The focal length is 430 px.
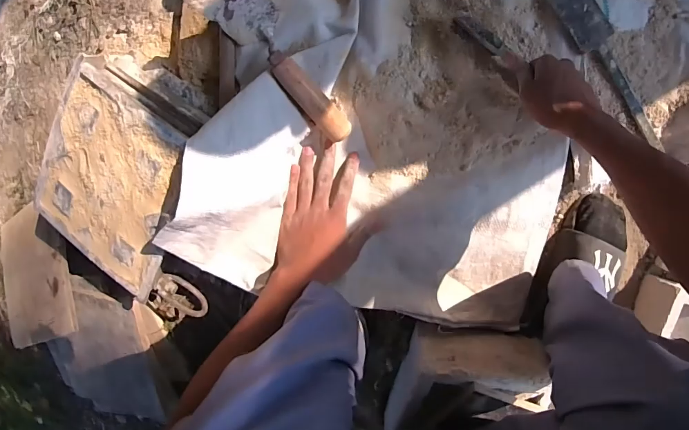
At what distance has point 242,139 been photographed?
45.5cm

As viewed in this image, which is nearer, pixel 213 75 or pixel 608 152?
pixel 608 152

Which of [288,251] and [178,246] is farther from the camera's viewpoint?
[288,251]

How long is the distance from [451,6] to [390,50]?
103 millimetres

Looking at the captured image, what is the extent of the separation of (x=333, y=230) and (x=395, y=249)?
3.87 inches

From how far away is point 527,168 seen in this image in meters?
0.52

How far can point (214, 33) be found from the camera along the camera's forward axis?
0.51 metres

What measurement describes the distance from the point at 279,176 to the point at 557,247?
384 millimetres

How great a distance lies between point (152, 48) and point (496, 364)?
64.7 centimetres

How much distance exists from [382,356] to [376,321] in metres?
0.07

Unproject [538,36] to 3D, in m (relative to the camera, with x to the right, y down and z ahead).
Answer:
(0.248, -0.233, 0.478)

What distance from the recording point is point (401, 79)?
1.676 ft

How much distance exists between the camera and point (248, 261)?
1.707 ft

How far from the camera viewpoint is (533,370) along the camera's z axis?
0.49m

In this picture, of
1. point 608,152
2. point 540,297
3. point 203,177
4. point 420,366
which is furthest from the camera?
point 540,297

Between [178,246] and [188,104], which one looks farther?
[188,104]

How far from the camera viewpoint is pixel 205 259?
499 mm

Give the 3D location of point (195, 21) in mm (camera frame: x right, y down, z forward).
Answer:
(-212, -253, 511)

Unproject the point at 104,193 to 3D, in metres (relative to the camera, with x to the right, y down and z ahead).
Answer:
(-0.303, -0.020, 0.474)

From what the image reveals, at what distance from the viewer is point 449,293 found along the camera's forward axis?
22.51 inches

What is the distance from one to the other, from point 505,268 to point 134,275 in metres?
0.50

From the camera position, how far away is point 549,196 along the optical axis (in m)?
0.51

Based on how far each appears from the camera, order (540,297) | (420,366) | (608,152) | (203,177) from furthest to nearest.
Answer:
1. (540,297)
2. (420,366)
3. (203,177)
4. (608,152)
